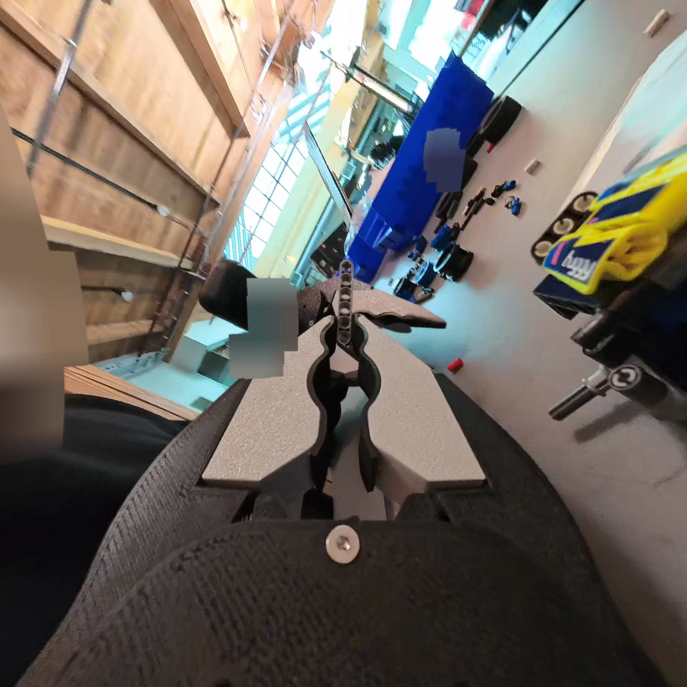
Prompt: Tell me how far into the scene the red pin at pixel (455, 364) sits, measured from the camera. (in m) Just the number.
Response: 0.190

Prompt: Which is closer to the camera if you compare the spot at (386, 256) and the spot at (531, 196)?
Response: spot at (531, 196)

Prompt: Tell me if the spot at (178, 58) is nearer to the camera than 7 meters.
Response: Yes.

